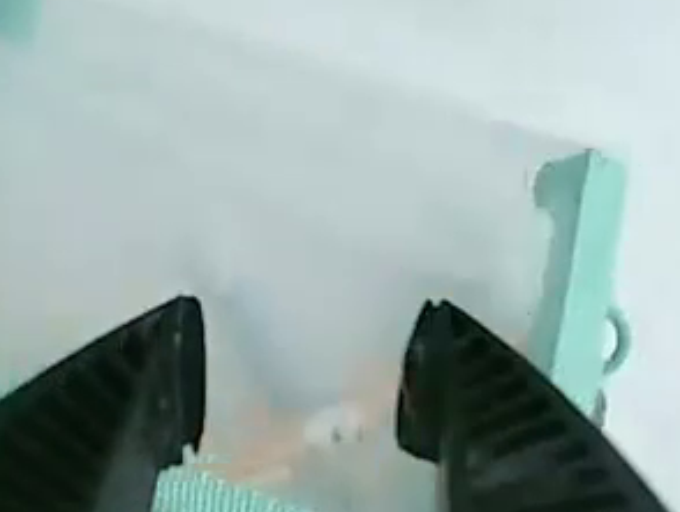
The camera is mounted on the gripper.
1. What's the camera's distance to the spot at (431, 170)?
32.6 centimetres
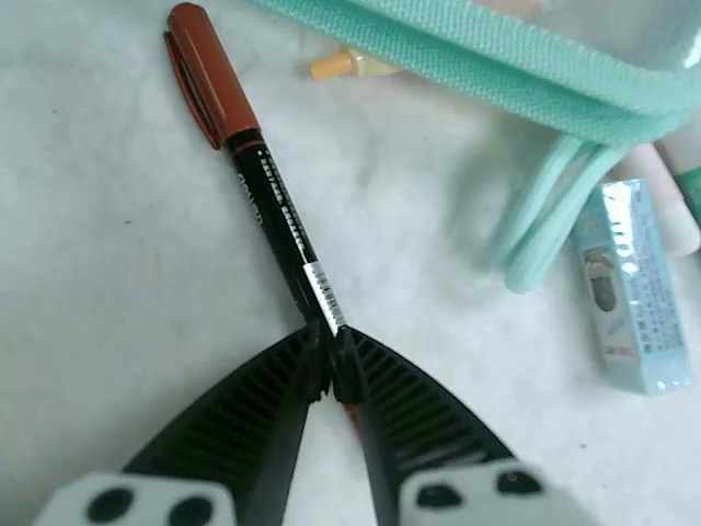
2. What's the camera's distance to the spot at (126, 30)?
14.3 centimetres
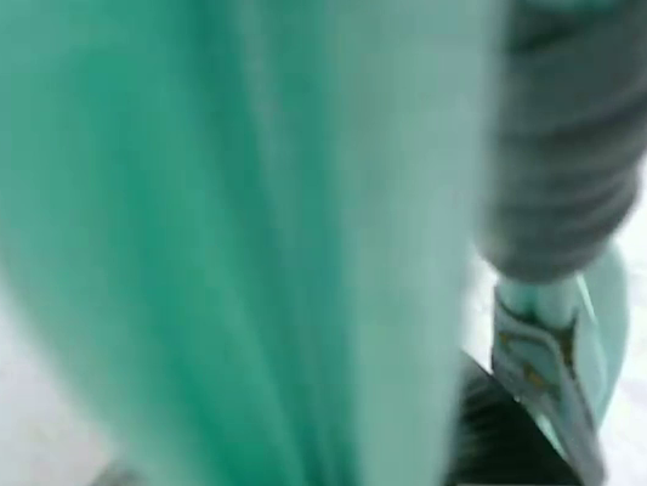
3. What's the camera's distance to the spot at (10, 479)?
23.4 centimetres
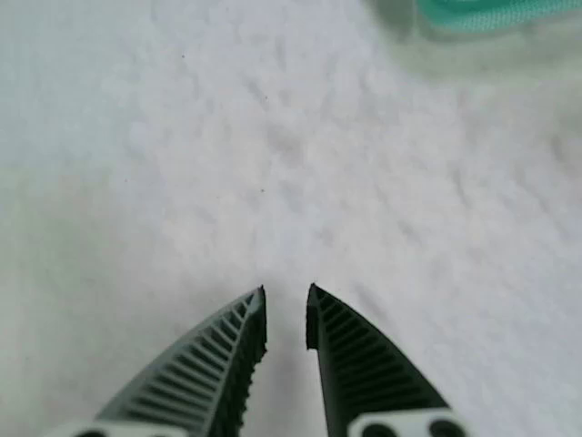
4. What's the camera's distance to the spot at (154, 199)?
18.0 centimetres
